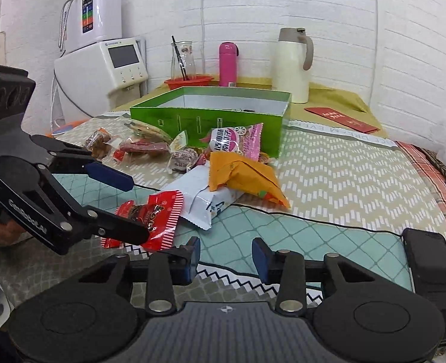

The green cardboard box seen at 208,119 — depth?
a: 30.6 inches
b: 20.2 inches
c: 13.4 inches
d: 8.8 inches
c
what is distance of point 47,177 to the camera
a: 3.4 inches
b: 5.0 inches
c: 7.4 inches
b
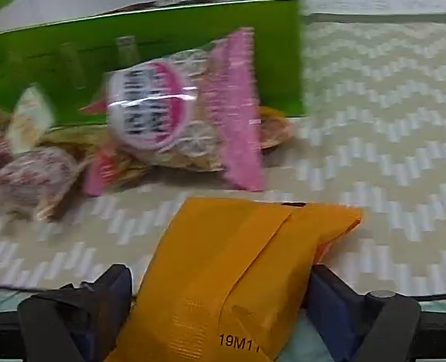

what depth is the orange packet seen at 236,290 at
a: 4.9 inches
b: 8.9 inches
a
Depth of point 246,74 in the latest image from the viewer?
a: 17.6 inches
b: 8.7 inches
b
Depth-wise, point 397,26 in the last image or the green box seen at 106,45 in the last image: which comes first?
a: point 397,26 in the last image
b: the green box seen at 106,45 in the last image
b
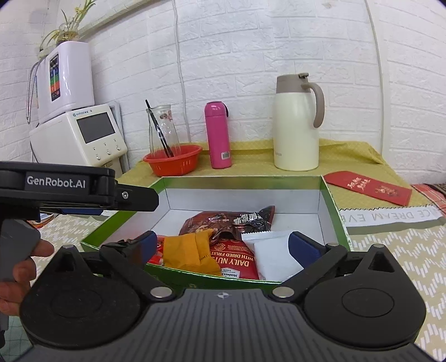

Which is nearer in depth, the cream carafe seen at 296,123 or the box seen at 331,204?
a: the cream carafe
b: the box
b
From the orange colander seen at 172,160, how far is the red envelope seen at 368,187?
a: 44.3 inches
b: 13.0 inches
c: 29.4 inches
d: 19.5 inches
d
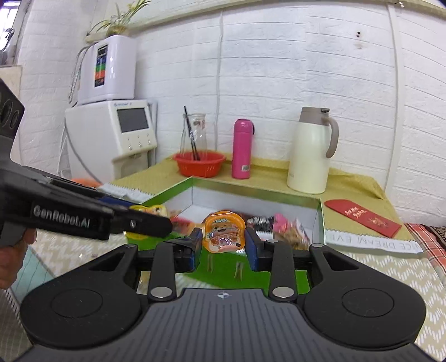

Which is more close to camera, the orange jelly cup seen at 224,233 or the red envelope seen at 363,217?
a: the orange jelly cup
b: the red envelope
a
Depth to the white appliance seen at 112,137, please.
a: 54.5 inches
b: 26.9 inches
b
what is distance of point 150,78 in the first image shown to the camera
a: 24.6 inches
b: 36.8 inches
b
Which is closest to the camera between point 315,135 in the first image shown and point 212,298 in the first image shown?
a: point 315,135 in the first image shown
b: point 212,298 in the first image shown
b
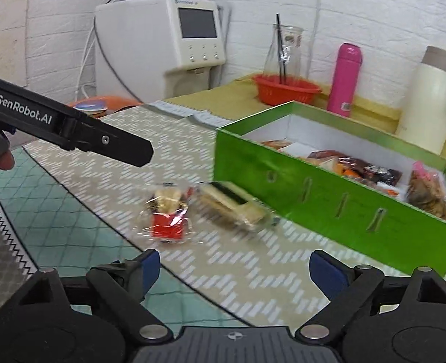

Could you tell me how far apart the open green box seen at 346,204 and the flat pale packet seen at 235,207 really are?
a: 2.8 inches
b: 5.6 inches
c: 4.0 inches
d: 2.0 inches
c
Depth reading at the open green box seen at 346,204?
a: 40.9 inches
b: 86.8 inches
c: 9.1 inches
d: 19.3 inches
c
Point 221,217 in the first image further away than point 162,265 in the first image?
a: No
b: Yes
b
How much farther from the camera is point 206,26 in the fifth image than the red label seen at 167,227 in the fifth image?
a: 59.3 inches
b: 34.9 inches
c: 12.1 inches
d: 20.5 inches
d
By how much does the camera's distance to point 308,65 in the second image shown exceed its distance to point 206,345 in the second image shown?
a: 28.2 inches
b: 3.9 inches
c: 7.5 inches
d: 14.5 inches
c
